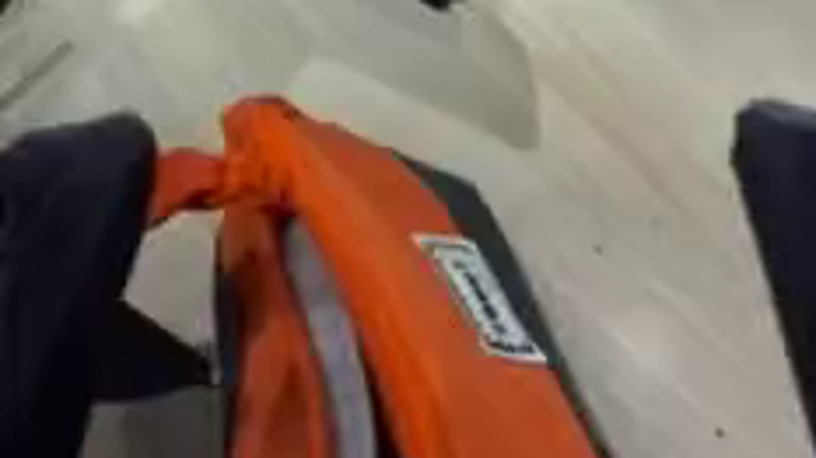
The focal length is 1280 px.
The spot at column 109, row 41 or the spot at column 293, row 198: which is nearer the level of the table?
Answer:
The spot at column 109, row 41
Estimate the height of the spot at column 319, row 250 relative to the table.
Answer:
0.095 meters
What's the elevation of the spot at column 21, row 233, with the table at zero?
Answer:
0.214 meters
